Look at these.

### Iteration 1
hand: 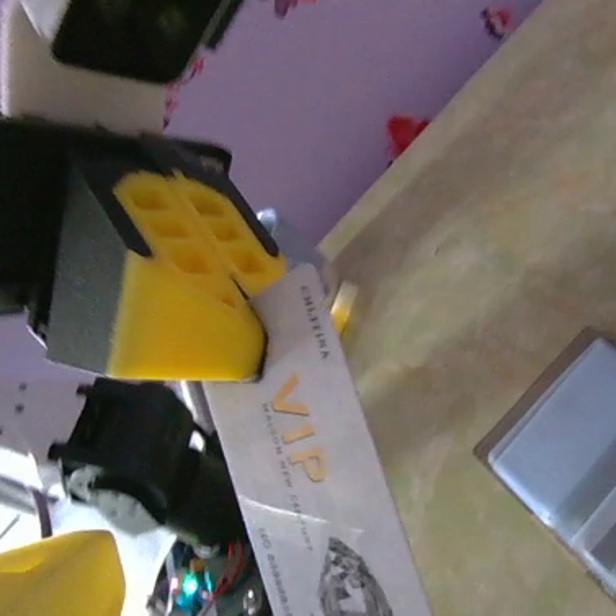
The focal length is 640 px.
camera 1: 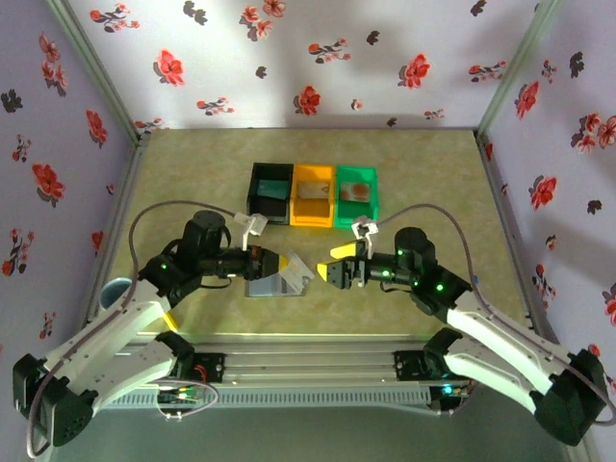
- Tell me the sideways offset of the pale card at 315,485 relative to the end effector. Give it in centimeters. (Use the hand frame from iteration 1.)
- Should be 1.7 centimeters to the left.

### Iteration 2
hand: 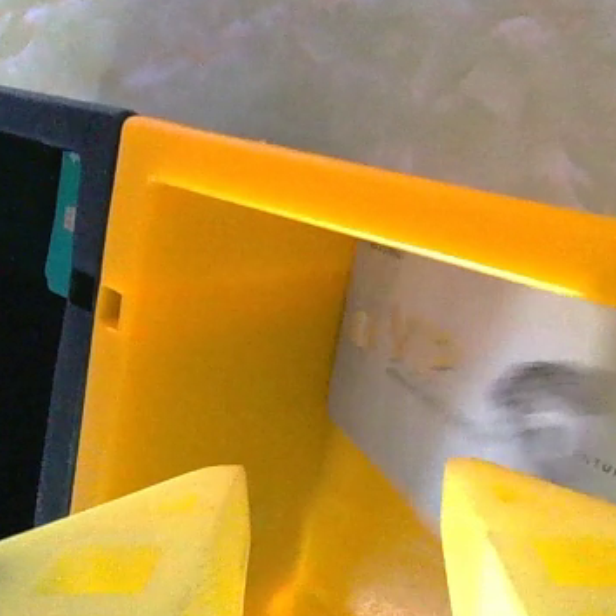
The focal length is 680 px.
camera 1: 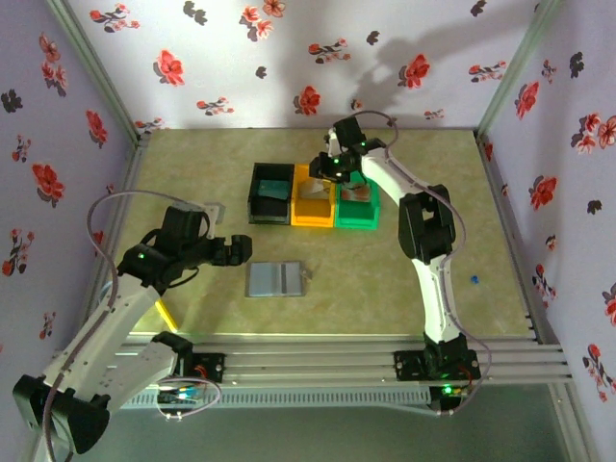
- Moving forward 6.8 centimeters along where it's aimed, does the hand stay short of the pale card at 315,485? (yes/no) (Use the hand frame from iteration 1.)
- no
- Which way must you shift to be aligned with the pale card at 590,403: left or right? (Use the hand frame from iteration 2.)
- Right, that's it.
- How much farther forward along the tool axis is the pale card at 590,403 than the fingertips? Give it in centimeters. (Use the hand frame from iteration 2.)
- Estimated 4.3 centimeters.
